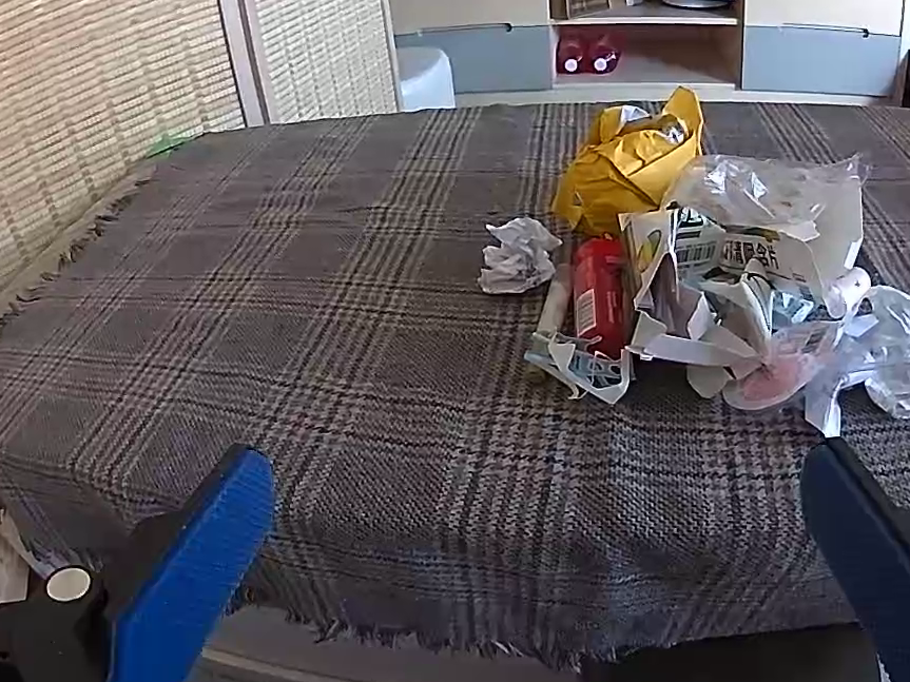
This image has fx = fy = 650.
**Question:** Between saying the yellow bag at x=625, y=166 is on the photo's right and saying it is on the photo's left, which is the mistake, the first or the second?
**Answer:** the second

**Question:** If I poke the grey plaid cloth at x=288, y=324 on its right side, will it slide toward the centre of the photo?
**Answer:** no

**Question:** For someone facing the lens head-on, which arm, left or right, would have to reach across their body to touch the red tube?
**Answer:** right

